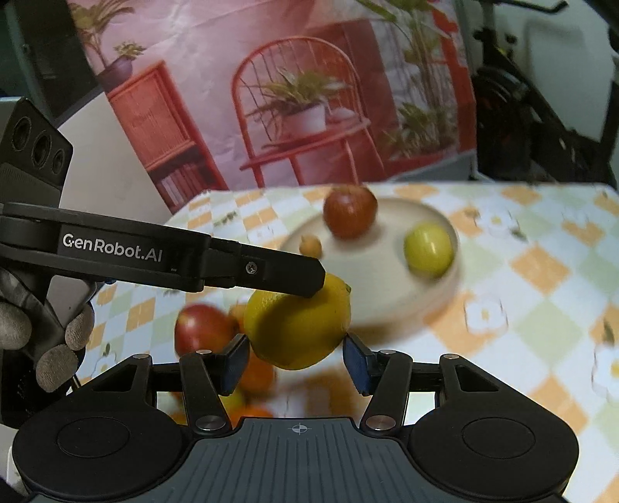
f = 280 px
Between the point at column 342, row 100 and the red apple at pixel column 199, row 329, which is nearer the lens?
red apple at pixel column 199, row 329
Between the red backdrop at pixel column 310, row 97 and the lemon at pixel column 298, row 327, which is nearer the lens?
lemon
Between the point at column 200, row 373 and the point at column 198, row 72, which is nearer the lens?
point at column 200, row 373
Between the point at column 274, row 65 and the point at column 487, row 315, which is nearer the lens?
point at column 487, row 315
